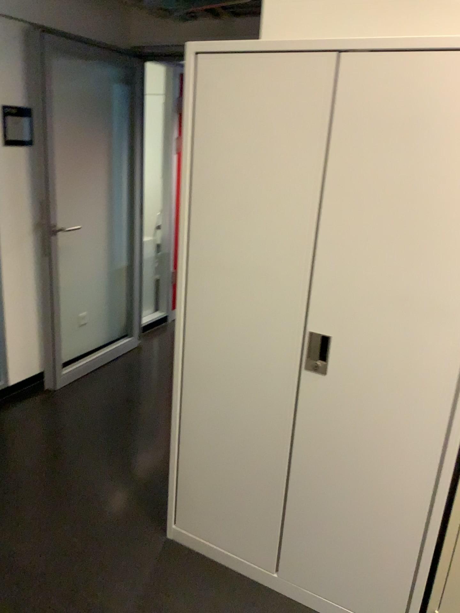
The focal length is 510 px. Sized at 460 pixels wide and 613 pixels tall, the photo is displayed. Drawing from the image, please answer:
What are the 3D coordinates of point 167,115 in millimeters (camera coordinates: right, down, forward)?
(-503, -1517, 4191)

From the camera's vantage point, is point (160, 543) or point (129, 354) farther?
point (129, 354)

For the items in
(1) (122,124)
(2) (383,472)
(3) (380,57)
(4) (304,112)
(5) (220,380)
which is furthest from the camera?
(1) (122,124)

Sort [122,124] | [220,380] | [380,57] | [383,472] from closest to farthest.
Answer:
[380,57] < [383,472] < [220,380] < [122,124]

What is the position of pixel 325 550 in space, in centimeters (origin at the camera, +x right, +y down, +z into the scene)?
(34, 88, 180)

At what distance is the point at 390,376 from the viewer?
1526mm

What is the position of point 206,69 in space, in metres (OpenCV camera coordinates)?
(-0.07, -0.73, 1.61)

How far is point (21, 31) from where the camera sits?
8.78 ft

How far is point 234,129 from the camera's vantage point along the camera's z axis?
1604 millimetres

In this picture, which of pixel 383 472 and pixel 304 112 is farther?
pixel 383 472

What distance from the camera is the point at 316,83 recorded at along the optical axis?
144cm

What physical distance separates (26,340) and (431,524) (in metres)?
2.55

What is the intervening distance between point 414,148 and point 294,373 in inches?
30.6

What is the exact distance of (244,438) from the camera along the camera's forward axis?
1863 millimetres

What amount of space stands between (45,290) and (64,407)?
722 mm

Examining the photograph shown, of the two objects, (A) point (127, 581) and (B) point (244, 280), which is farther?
(A) point (127, 581)

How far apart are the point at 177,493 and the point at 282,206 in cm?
128

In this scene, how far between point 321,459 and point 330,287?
599 millimetres

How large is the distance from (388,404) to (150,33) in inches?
119

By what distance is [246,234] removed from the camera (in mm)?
1669

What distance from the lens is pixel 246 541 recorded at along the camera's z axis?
1979 mm

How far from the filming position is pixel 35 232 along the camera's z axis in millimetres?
3047

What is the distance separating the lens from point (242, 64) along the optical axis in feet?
5.04
